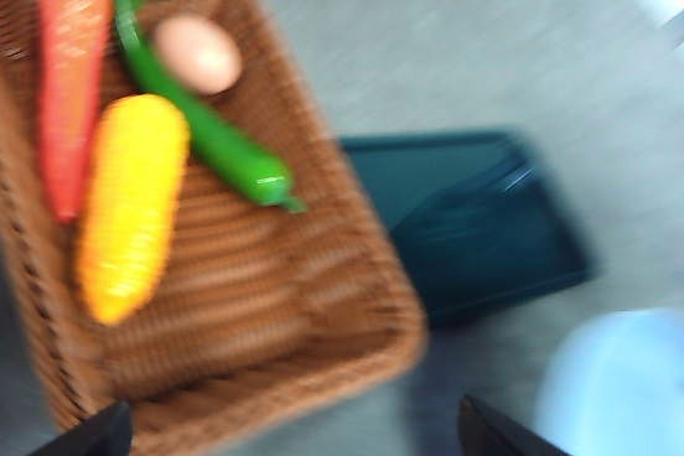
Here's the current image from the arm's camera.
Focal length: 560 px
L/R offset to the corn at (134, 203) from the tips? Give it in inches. left: 3.3 in
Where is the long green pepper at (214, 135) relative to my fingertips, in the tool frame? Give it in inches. left: 2.1 in, up: 1.2 in, forward: 10.1 in
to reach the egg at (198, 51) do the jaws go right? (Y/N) N
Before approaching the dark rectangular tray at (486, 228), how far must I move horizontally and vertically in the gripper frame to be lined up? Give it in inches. right: 6.3 in, down: 2.2 in
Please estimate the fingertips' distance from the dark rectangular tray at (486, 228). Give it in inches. 15.5 in
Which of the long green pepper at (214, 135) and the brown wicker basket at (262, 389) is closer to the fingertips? the brown wicker basket
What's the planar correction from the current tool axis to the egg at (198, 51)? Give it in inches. left: 2.5 in, up: 3.2 in
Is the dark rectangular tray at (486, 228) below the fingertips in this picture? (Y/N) N
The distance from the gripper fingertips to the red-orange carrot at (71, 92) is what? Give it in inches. 10.3 in
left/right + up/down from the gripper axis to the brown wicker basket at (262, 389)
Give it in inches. left: 0.7 in, down: 3.0 in
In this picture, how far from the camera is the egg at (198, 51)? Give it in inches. 14.5 in
